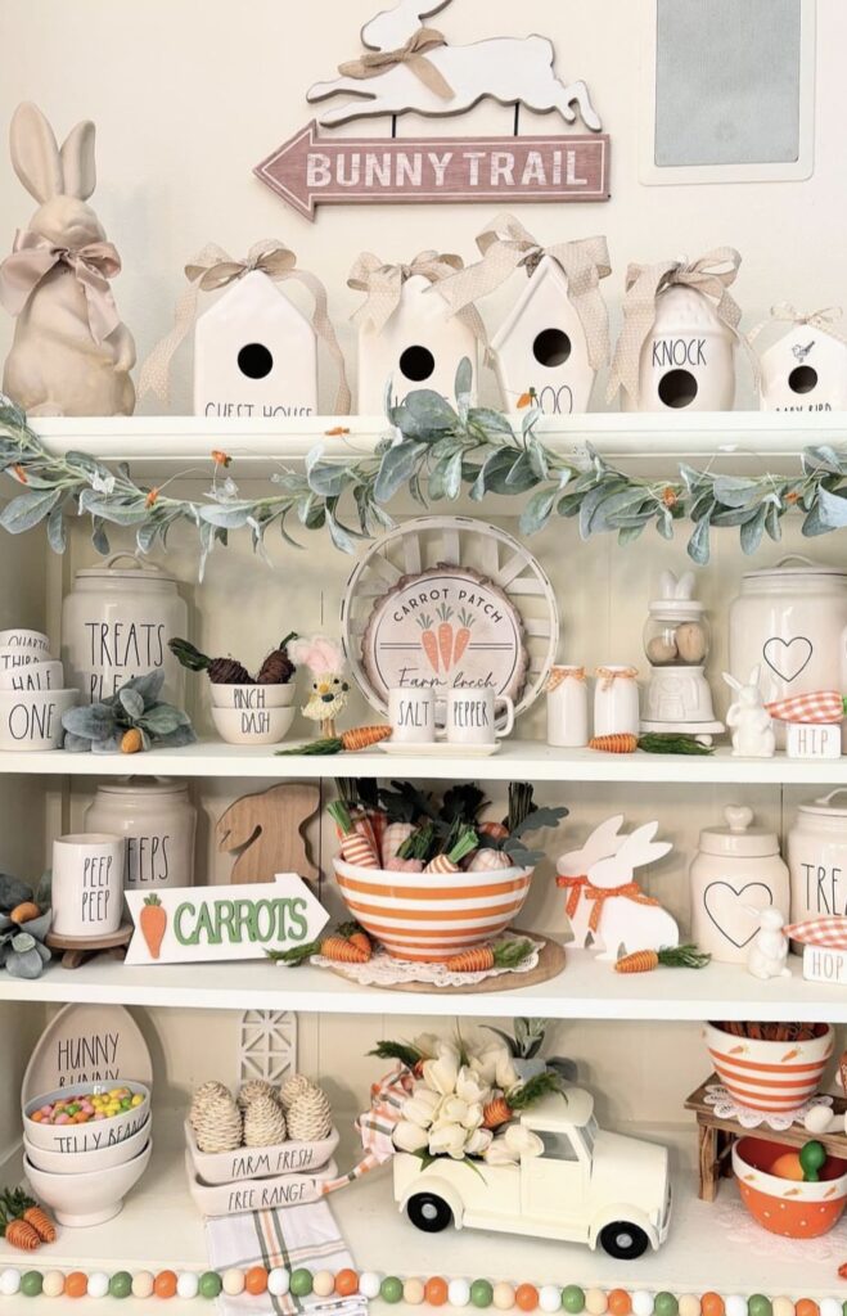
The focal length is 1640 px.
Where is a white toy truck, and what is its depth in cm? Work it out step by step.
Position in the image: (552, 1185)
Opposite edges: (396, 1188), (670, 1185)
Size in pixels = sqrt((670 - 396)^2 + (1188 - 1185)^2) = 274 px
Real size ≈ 32.7 cm
Distance = focal length * real size / size in pixels = 1640 * 32.7 / 274 = 195.7 cm
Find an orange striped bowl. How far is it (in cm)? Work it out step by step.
Position in the image: (433, 907)
Opposite edges: (346, 905), (519, 910)
Size in pixels = sqrt((519 - 346)^2 + (910 - 905)^2) = 173 px
Real size ≈ 21.1 cm
Distance = focal length * real size / size in pixels = 1640 * 21.1 / 173 = 200.0 cm
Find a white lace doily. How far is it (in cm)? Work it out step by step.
Position in the image: (418, 972)
Opposite edges: (314, 964), (537, 964)
Size in pixels = 537 - 314 = 223 px
Real size ≈ 27.0 cm
Distance = focal length * real size / size in pixels = 1640 * 27.0 / 223 = 198.6 cm
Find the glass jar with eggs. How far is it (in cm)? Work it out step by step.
Position in the image: (677, 661)
Opposite edges: (671, 571), (681, 730)
Size in pixels = sqrt((681 - 671)^2 + (730 - 571)^2) = 159 px
Real size ≈ 20.6 cm
Distance = focal length * real size / size in pixels = 1640 * 20.6 / 159 = 212.5 cm
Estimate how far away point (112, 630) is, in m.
2.128
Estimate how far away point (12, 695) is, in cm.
201.2
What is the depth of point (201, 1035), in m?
2.253
